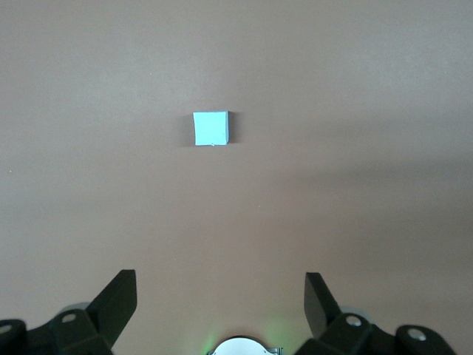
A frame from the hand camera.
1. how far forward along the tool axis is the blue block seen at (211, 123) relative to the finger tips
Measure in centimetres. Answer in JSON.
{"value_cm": 36.7}
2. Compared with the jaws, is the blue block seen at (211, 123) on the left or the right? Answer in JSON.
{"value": "left"}
